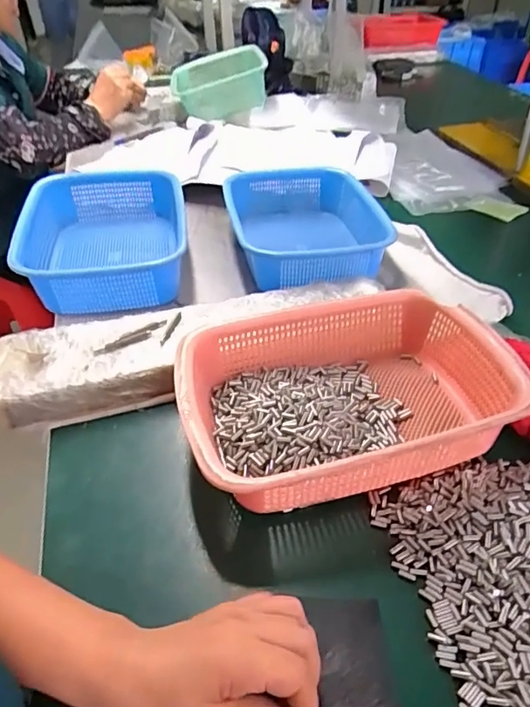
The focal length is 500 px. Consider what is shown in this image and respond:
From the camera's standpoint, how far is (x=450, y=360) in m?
0.519

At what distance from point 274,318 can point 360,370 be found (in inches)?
4.36

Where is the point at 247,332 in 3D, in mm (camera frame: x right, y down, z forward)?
(-17, -19, 521)

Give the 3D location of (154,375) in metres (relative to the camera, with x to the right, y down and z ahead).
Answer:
(-0.110, 0.025, 0.518)

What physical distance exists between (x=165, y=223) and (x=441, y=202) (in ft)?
1.489

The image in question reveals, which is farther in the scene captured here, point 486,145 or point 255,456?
point 486,145

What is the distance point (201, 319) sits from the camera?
586 millimetres

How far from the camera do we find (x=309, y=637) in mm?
289

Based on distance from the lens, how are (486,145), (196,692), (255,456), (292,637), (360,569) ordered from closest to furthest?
(196,692) < (292,637) < (360,569) < (255,456) < (486,145)

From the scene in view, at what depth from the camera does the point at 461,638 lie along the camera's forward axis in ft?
1.049

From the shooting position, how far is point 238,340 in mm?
524

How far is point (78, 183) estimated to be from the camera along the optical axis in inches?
31.40

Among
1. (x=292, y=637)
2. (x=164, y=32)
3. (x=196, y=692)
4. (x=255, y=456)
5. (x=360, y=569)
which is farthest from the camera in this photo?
(x=164, y=32)

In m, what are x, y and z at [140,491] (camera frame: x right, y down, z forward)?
(-0.109, 0.123, 0.436)

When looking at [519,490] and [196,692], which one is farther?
[519,490]

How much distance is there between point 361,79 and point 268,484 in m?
1.195

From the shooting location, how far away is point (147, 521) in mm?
411

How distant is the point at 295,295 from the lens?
2.041 feet

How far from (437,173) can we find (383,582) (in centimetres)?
86.4

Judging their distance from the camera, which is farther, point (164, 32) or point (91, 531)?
point (164, 32)

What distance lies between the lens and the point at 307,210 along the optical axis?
87.3 centimetres

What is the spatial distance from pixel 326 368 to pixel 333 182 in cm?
41.2

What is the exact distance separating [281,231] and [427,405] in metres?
0.449
